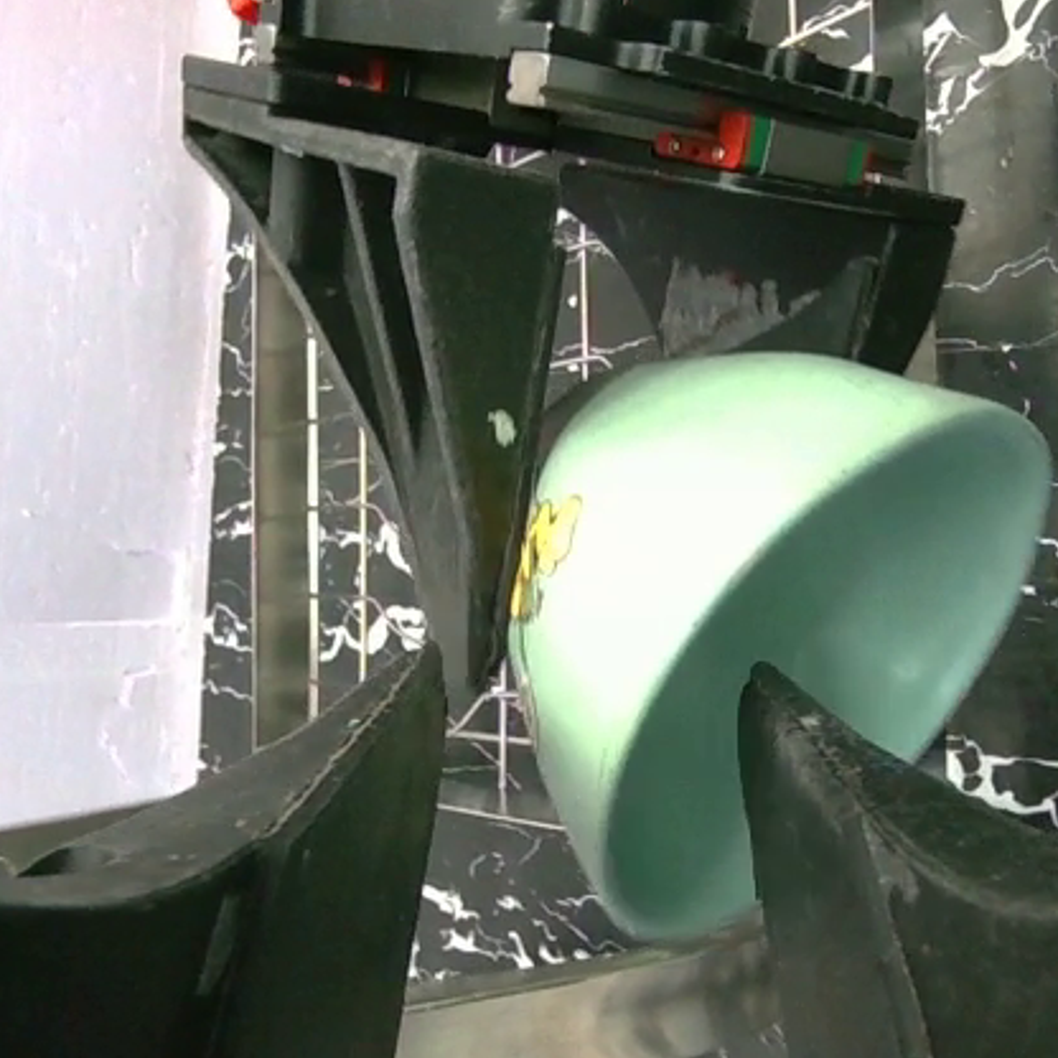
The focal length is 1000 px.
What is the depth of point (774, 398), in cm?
12.5
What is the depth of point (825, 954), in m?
0.089
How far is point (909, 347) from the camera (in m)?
0.182
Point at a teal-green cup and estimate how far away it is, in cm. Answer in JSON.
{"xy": [779, 479], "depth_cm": 11.3}
